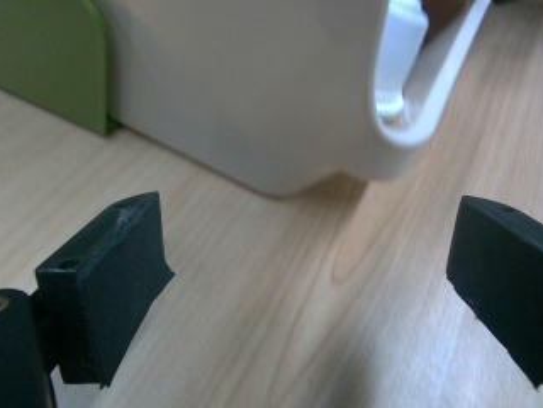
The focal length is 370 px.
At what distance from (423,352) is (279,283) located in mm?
56

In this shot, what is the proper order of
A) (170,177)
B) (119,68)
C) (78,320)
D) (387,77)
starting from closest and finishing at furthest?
(78,320), (387,77), (119,68), (170,177)

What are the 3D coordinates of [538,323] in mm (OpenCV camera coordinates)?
(49, 22, 67)

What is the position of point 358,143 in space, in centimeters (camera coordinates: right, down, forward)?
(2.7, -1.8, 11.2)

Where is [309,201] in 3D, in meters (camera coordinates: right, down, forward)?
(0.017, -0.001, 0.164)

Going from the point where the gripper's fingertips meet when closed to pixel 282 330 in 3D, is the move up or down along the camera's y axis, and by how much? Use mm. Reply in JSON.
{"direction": "down", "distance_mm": 38}

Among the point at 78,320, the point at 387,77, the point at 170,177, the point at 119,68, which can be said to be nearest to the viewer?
the point at 78,320

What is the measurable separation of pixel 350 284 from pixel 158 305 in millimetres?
72

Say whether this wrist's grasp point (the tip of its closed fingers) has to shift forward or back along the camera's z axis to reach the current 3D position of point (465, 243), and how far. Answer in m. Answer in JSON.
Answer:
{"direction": "back", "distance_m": 0.026}

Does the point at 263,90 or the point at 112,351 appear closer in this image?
the point at 112,351

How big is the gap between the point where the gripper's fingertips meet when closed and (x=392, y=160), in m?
0.034

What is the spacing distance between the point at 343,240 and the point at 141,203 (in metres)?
0.090

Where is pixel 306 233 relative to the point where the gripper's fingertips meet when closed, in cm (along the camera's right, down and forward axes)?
(0.4, 0.6, 4.2)

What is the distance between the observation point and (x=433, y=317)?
0.135 m

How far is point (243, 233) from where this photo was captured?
0.504ft

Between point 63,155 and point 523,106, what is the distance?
0.247 meters

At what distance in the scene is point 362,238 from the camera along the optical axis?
0.503 ft

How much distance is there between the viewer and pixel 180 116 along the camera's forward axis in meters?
0.151

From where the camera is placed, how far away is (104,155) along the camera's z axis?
0.178 m

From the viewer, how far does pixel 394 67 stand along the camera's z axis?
0.376 feet

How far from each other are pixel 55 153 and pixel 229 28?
0.121 metres

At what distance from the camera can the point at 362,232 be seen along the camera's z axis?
0.155 m

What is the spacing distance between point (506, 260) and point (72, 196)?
0.536ft

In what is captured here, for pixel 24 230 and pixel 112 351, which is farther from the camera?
pixel 24 230

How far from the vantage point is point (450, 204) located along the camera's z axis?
165mm

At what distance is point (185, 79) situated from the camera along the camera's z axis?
131 millimetres

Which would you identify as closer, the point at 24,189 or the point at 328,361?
the point at 328,361
